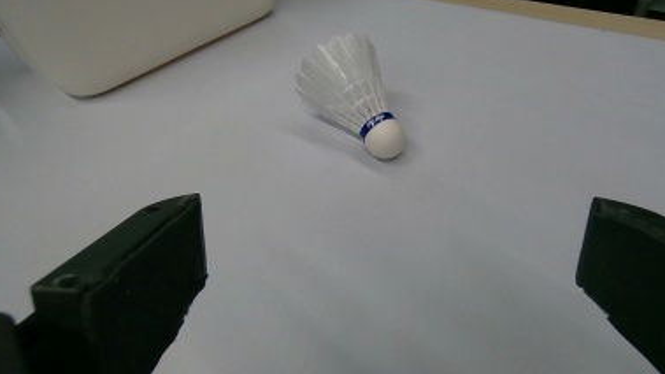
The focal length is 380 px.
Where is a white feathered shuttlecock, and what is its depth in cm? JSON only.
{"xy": [353, 99], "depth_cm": 23.8}
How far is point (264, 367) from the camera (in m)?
0.156
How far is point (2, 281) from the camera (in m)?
0.206
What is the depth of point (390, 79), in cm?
31.1
